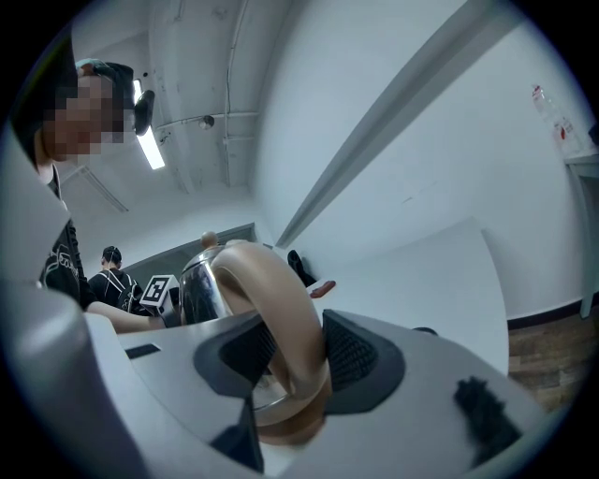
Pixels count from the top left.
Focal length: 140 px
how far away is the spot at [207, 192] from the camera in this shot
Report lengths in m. 2.56 m
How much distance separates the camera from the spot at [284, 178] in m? 1.50 m
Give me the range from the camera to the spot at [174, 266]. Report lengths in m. 3.28 m
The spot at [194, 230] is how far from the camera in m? 2.25 m
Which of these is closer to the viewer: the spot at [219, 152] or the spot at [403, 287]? the spot at [403, 287]
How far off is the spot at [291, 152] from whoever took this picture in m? 1.22 m
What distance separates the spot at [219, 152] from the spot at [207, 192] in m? 0.92 m
